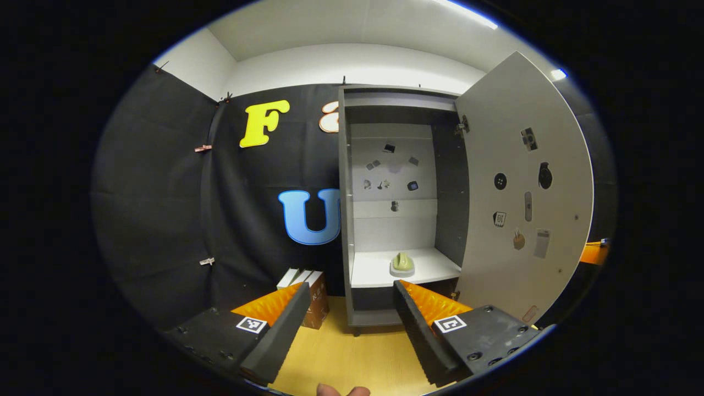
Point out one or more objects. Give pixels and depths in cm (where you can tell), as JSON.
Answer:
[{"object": "white shelf", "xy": [379, 272], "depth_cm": 52.9}, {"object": "books", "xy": [317, 303], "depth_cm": 57.6}, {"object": "table", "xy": [352, 357]}, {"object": "cabinet door", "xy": [522, 187]}]

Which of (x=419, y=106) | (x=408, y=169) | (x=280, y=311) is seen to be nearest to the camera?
(x=280, y=311)

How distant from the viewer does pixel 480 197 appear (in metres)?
0.369

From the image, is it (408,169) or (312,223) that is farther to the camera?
(312,223)

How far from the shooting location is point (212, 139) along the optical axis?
30.49 inches

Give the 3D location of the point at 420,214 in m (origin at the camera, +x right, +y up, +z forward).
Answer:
(0.309, -0.071, 0.732)

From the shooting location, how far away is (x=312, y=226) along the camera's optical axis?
2.912 feet

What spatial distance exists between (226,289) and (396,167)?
1.257 m

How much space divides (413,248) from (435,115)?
25.36 inches

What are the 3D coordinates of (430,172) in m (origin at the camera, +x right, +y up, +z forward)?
(0.356, 0.140, 0.719)

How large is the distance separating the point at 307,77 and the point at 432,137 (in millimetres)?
897

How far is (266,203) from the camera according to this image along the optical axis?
86.3cm

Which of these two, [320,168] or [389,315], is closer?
[389,315]

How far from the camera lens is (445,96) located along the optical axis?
422mm

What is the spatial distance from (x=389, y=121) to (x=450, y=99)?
0.937ft

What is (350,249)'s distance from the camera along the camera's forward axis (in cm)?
48.4

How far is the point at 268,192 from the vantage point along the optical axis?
0.862 metres

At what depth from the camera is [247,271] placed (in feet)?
2.717
